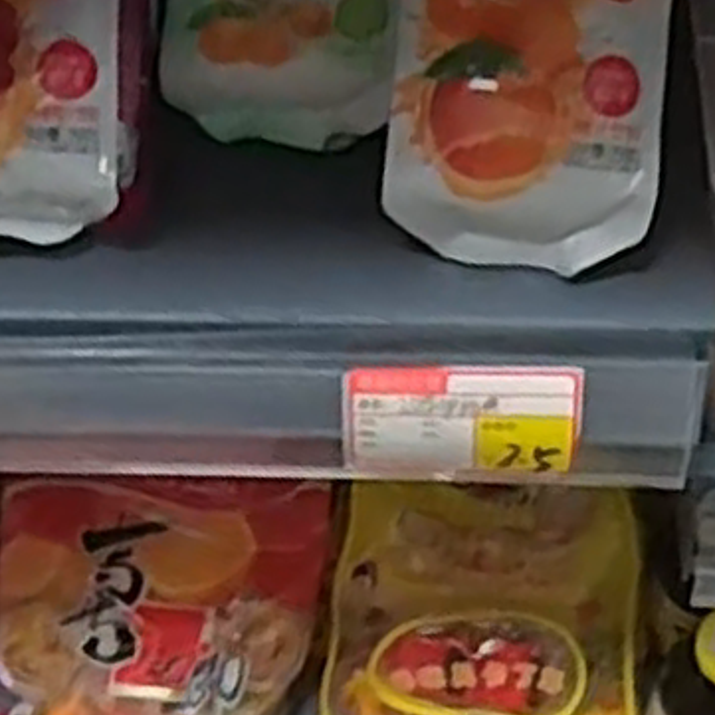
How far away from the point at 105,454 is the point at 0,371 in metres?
0.043

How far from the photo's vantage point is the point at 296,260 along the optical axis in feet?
1.467

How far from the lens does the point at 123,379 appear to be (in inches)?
17.89

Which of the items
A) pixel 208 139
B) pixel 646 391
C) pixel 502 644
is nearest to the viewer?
pixel 646 391

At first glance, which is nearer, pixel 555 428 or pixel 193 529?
pixel 555 428

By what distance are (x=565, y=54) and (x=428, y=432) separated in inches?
4.74

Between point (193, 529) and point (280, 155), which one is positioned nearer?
point (280, 155)

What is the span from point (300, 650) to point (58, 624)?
125 mm

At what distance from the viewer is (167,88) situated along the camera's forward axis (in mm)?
459

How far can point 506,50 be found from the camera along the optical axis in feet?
1.343

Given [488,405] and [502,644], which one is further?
[502,644]

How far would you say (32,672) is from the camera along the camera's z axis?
712mm

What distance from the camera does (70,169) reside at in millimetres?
419

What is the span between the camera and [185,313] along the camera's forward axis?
0.450 meters

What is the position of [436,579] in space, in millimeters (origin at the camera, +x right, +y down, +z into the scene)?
(41, 113, 706)

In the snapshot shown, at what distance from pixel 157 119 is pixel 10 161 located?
0.203ft

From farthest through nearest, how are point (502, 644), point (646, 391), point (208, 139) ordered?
point (502, 644) → point (208, 139) → point (646, 391)

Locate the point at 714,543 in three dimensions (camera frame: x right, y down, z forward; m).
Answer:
(0.132, 0.069, 0.509)

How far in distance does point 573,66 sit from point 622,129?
0.078 ft

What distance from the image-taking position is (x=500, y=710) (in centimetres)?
68.3

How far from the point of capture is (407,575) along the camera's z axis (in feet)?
2.315

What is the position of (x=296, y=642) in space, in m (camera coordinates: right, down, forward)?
(-0.032, 0.150, 0.730)

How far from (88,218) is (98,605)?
0.332m
